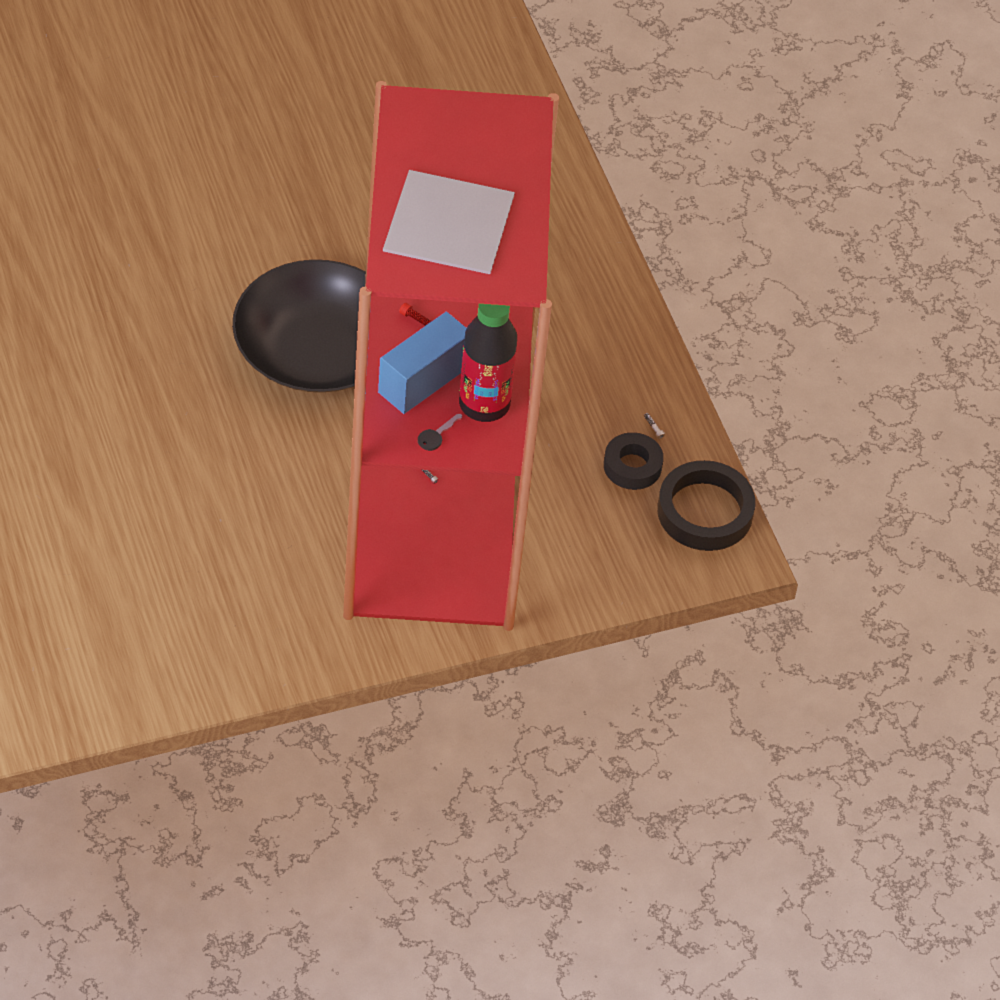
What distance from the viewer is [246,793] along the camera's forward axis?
14.986ft

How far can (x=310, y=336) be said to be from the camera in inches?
152.46

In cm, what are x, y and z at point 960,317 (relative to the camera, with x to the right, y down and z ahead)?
(66.6, -26.4, 513.3)

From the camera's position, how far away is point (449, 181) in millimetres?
3329

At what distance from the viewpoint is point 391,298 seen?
3.576m

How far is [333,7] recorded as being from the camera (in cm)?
418.2

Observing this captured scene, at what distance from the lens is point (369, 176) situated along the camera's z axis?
402.5 centimetres

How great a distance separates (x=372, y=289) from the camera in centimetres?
324.8

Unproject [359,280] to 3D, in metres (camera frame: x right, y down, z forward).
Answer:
(-0.154, -0.241, 3.891)

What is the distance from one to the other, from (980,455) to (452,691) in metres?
0.855

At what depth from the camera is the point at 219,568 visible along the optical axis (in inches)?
144.97

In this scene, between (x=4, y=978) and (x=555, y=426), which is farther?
(x=4, y=978)

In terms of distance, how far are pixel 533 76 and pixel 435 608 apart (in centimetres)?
77.6

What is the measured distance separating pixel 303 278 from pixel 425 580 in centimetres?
41.4

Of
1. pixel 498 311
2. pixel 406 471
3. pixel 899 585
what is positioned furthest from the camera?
pixel 899 585

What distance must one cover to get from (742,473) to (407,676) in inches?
17.75

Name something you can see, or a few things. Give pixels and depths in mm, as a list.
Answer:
- bottle (488, 364): 3417 mm
- tile (449, 222): 3298 mm

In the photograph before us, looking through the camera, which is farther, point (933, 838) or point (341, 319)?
point (933, 838)
